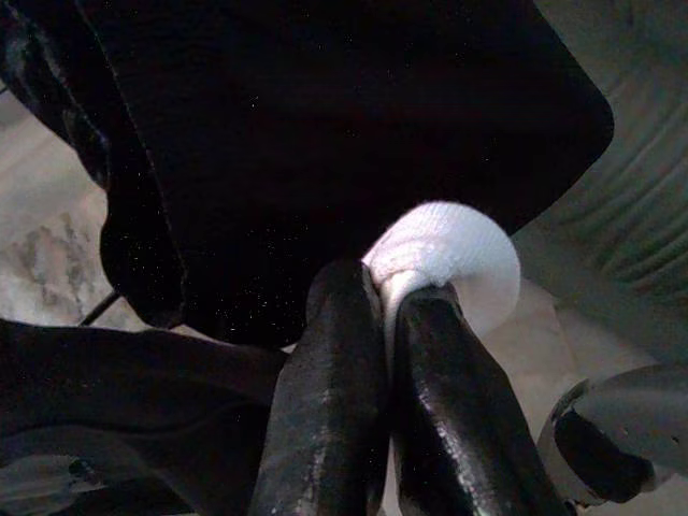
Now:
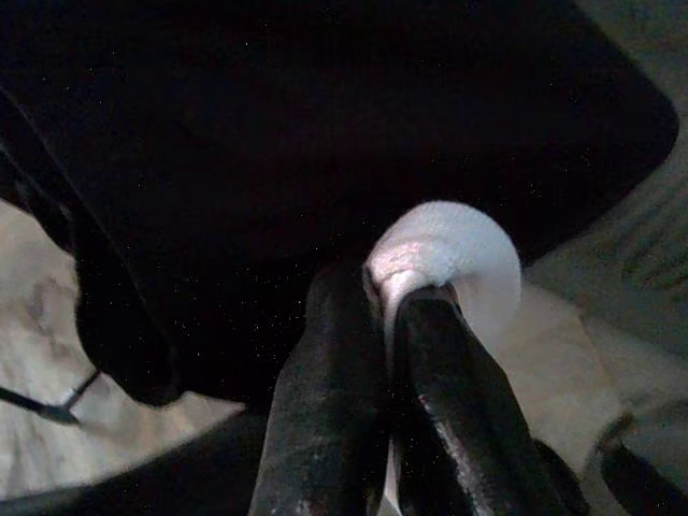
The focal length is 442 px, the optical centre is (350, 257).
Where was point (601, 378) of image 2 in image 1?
[567, 364]
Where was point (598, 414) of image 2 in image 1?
[561, 396]
